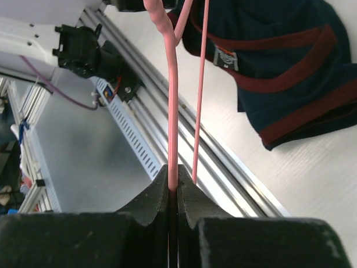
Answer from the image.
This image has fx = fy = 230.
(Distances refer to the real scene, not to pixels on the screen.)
The straight-line distance between pixel x=261, y=163 and pixel x=124, y=17 is 19.3 in.
The distance from the camera to pixel x=11, y=186 is 130.9 in.
As for pixel x=261, y=163 and pixel x=204, y=125, the farther away is pixel x=204, y=125.
